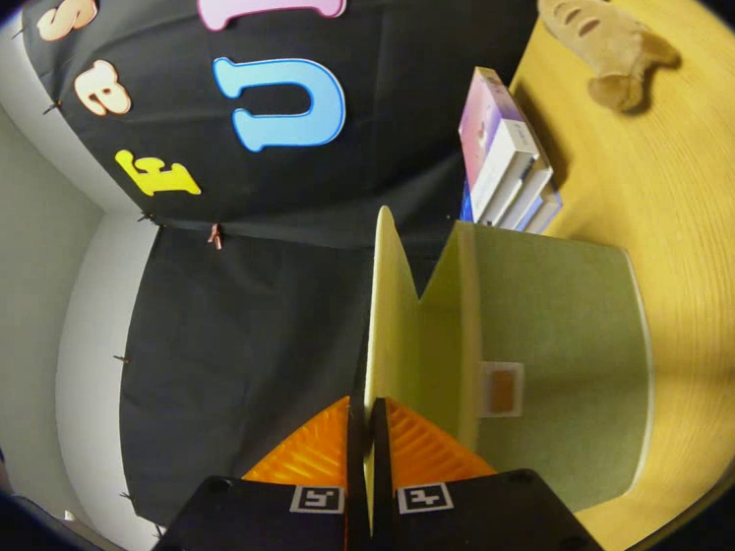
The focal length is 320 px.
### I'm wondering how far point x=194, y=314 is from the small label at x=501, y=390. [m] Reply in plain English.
A straight line from the small label at x=501, y=390 to point x=194, y=314 would be 1.281 m long.

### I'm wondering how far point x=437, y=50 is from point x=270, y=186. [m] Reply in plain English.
A straight line from point x=270, y=186 to point x=437, y=50 would be 0.726 m long.

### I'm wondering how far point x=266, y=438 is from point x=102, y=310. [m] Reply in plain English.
A straight line from point x=102, y=310 to point x=266, y=438 would be 1.432 m long.

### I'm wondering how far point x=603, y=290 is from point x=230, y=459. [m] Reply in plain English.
A straight line from point x=230, y=459 to point x=603, y=290 would be 1.276 m long.

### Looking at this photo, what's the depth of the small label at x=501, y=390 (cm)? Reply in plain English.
Measured from the camera, the small label at x=501, y=390 is 16.7 cm away.

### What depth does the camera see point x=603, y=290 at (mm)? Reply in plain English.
Point x=603, y=290 is at a depth of 201 mm.

